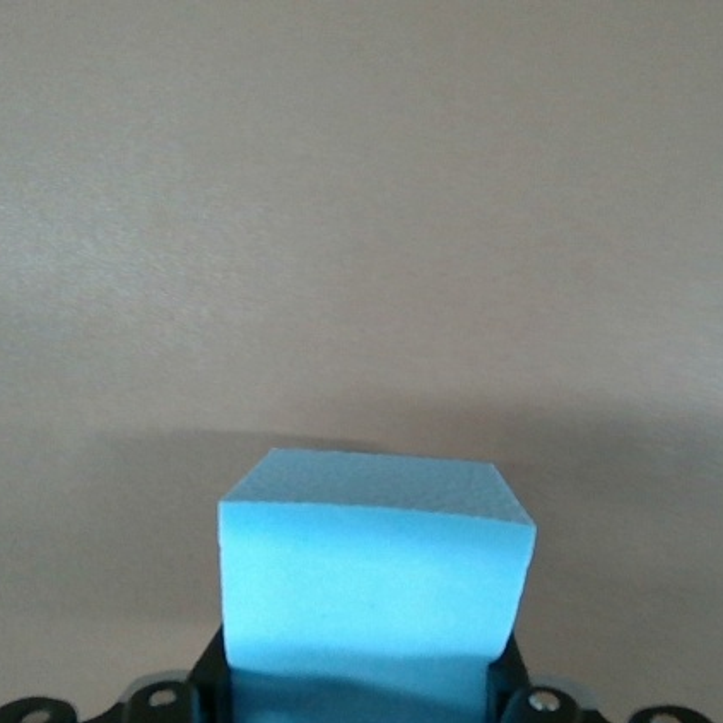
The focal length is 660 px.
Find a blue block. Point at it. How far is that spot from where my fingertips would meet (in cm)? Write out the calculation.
Where the fingertips would meet: pixel (368, 668), depth: about 16.4 cm
Blue block: pixel (376, 568), depth: about 12.4 cm
Ahead = object depth - fingertip depth = 12.4 - 16.4 = -4.0 cm
Right of the fingertips: about 0.4 cm
Down from the fingertips: about -3.4 cm
Distance = sqrt(ahead^2 + right^2 + down^2) = sqrt((-4.0)^2 + 0.4^2 + (-3.4)^2) = 5.3 cm
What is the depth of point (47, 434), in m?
0.22
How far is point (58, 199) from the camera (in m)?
0.21
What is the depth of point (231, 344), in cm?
22.2
